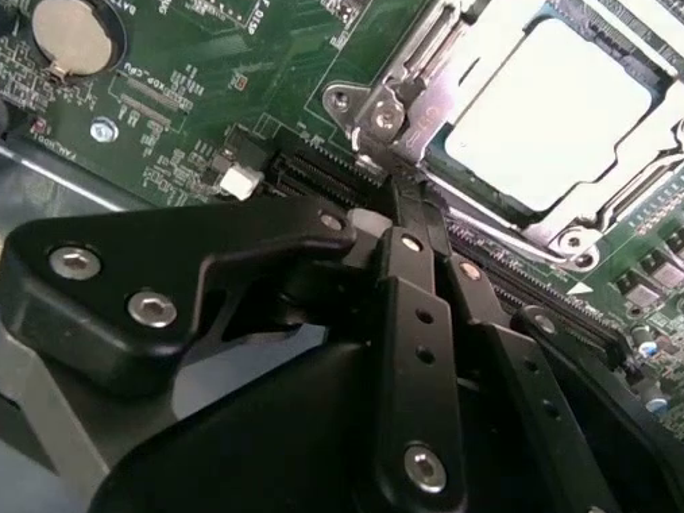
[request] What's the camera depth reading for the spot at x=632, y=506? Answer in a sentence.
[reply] Judging by eye, the spot at x=632, y=506 is 8.6 cm from the camera.
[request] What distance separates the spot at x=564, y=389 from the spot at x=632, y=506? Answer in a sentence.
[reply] A straight line from the spot at x=564, y=389 to the spot at x=632, y=506 would be 2.3 cm long.
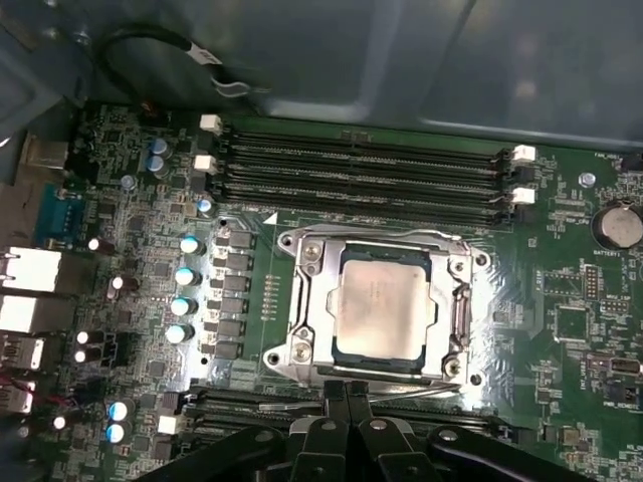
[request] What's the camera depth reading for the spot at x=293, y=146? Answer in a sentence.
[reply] Judging by eye, the spot at x=293, y=146 is 19.7 cm from the camera.
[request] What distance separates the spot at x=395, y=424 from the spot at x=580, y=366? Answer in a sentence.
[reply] A straight line from the spot at x=395, y=424 to the spot at x=580, y=366 would be 12.2 cm long.
